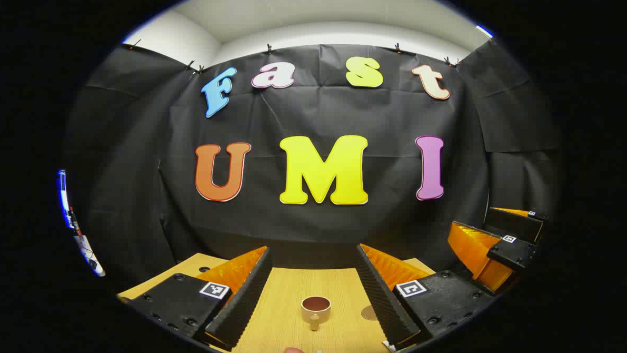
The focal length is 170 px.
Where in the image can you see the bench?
(275,323)

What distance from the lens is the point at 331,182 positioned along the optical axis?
578 mm

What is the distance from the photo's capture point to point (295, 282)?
1.551 ft

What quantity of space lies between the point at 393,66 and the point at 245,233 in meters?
1.12

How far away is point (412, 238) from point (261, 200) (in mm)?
626

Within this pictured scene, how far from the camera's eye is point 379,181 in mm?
577

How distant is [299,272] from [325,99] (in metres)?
0.77

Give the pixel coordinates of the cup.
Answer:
(315,309)

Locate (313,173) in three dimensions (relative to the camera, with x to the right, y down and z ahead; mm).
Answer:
(0, -11, 578)

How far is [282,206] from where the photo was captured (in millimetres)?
573

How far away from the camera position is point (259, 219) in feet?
1.87

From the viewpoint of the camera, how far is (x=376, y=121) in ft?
1.96

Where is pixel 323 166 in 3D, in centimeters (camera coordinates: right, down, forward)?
(3.5, -4.0, 58.0)

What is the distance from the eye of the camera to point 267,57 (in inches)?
24.91

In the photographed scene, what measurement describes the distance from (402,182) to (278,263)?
0.59 m

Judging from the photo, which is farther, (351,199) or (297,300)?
(351,199)

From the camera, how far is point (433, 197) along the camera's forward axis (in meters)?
0.56
